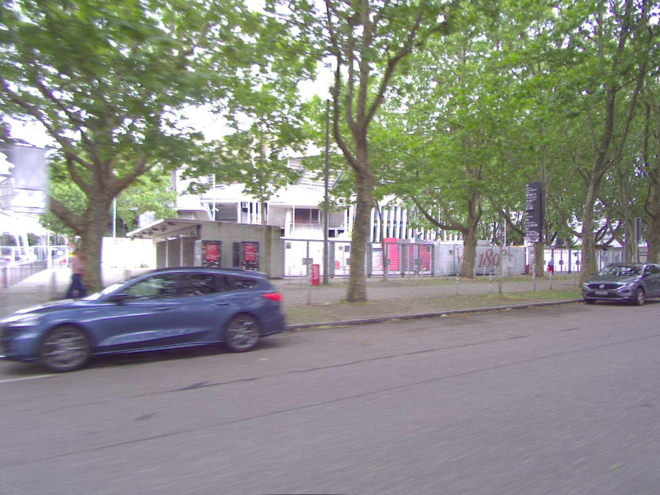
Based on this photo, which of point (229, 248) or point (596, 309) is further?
point (229, 248)

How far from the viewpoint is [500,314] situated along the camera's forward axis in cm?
1169

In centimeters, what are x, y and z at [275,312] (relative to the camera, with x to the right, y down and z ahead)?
(-103, 117, 752)

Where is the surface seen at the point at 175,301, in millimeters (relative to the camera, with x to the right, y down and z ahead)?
(-2523, 850, 6498)

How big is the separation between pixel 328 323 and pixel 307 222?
228 ft

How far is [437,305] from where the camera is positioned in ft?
42.9

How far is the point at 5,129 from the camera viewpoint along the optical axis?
1358 cm

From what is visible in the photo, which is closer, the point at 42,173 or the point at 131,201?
the point at 42,173

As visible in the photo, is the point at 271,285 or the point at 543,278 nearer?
the point at 271,285

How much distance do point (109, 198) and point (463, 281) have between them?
17681 mm

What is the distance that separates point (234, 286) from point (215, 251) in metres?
15.9

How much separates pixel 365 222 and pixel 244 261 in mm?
11918

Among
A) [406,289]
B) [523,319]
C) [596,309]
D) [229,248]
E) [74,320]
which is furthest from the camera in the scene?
[229,248]

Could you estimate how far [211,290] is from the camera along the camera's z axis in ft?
23.0

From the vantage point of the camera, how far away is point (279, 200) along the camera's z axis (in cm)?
7078

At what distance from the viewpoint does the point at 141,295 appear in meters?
6.20

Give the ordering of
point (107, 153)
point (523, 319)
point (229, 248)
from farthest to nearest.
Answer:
point (229, 248) → point (107, 153) → point (523, 319)

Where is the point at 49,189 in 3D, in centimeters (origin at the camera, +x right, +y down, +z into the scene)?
(-551, -110, 770)

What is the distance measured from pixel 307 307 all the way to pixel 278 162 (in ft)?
42.1

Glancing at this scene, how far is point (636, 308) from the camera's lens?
42.7 ft

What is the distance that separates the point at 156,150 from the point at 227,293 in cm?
482

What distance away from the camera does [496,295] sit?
16.5 m

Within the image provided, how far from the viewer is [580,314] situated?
11.5 meters
